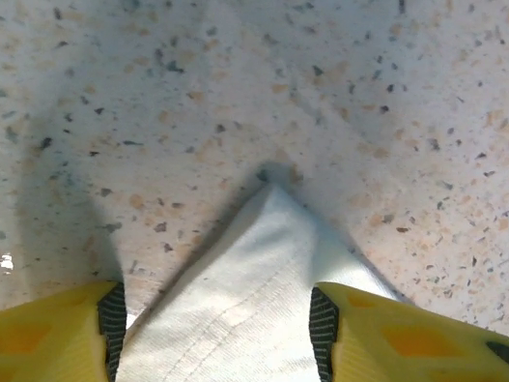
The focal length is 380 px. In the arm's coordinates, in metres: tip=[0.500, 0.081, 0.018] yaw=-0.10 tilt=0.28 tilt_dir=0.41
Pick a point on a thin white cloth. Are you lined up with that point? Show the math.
Thin white cloth: at (228, 332)
Where the gripper would land: (211, 288)
Offset right in the picture: about 0.006 m
Offset up in the picture: about -0.016 m
Picture right, in the arm's axes = (cos(yaw), sin(yaw)) = (cos(-0.10), sin(-0.10)) = (0.995, -0.100)
Picture up, in the arm's axes = (-sin(yaw), cos(yaw)) = (0.100, 0.995)
Move = offset right * picture right + offset up * picture up = 0.006 * (0.995, -0.100) + (-0.016) * (0.100, 0.995) = (0.004, -0.017) m
New position = tip + move = (0.500, 0.081) + (0.004, -0.017) = (0.504, 0.064) m
Distance to move = sqrt(0.004^2 + (-0.017)^2) = 0.017 m
Lined up (within 0.02 m)? 0.017 < 0.02, so yes
